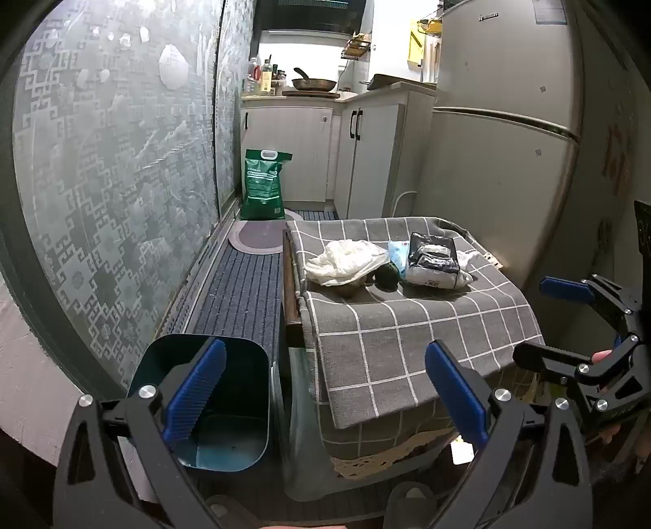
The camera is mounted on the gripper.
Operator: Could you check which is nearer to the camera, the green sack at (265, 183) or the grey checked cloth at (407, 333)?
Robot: the grey checked cloth
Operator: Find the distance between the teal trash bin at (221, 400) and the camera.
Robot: ~47.5 cm
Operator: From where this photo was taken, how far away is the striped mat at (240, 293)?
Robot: ~89.2 cm
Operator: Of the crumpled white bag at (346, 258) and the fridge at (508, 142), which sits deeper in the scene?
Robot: the fridge
